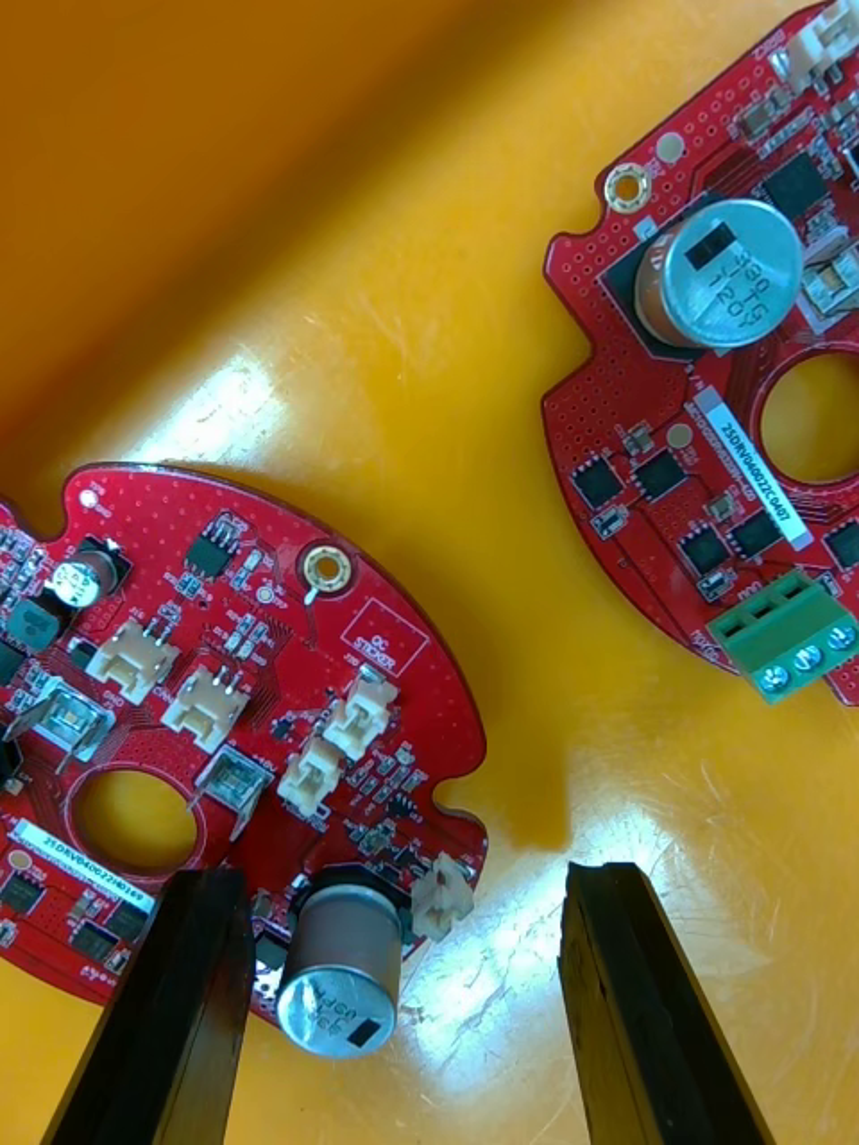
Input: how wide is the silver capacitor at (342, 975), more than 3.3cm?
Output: no
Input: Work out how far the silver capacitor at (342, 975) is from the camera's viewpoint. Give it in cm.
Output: Looks like 9cm.
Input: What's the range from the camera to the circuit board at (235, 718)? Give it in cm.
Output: 10cm from the camera.
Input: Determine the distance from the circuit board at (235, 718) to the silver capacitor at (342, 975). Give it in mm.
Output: 35mm
